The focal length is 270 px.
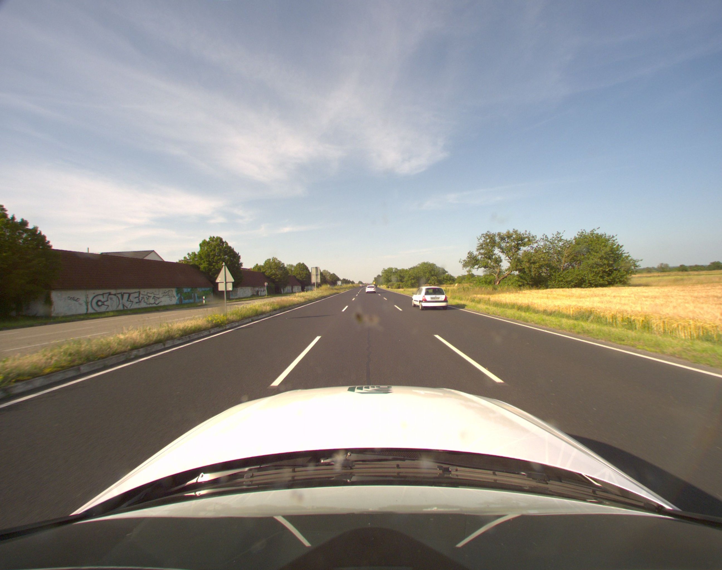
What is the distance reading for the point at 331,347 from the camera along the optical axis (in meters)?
6.74

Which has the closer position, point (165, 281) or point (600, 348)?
point (600, 348)

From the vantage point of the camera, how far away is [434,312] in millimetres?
14598

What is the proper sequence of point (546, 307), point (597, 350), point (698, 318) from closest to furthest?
point (597, 350) < point (698, 318) < point (546, 307)

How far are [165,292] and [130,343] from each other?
3838 cm

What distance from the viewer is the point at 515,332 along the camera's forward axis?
8.32 metres

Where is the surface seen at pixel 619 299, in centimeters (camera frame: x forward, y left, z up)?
(1675, -1573, -98)

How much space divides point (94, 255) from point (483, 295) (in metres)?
43.2

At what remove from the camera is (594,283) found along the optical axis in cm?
3236

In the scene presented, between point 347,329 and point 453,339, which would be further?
point 347,329

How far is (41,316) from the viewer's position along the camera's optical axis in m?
24.2

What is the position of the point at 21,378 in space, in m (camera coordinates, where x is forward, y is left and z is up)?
(4.23, 5.39, -1.47)

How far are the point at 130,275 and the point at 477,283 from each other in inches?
1804

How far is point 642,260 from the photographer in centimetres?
3123

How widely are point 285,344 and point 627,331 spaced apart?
10196 mm

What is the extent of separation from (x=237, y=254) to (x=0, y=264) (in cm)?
3272

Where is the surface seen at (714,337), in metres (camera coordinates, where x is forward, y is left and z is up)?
(7.54, -9.74, -1.49)

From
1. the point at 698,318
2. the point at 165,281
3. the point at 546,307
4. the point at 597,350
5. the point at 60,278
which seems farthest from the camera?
the point at 165,281

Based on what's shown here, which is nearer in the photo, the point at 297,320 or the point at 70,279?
the point at 297,320

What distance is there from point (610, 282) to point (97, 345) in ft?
147

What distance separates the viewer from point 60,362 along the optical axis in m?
4.86

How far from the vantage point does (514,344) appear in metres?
6.83

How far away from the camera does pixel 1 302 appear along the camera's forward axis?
74.9 ft
